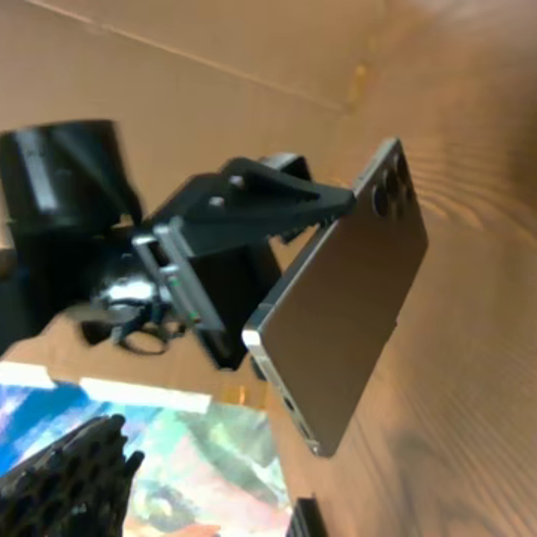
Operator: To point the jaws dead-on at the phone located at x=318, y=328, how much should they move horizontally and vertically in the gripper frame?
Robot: 0.3in left and 1.3in down
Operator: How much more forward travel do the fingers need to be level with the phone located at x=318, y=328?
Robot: 3.8in
